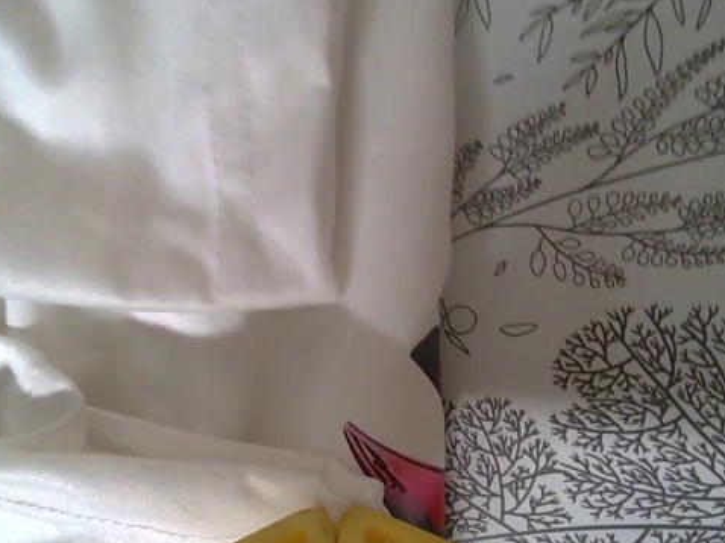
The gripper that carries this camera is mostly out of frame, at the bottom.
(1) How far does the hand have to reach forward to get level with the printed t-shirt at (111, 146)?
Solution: 5.4 cm
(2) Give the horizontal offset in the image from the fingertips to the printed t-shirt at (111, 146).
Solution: 4.5 cm left
